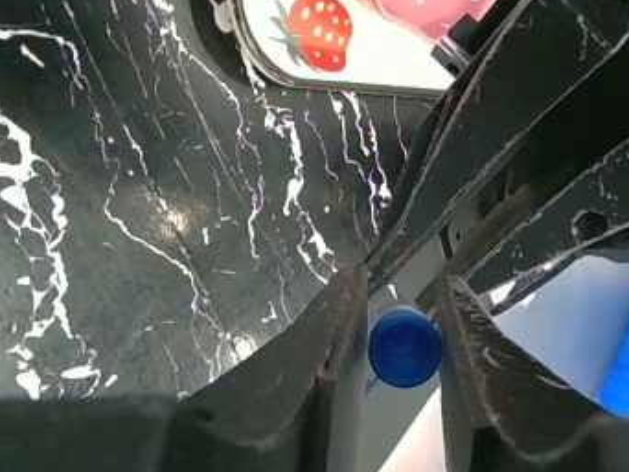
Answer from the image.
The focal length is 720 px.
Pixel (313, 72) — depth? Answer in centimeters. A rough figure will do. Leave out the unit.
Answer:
38
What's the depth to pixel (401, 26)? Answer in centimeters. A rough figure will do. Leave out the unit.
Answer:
44
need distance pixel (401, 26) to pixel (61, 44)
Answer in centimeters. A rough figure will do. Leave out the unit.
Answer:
22
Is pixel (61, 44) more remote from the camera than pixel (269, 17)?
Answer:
nope
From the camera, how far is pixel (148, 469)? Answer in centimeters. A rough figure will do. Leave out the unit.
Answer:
4
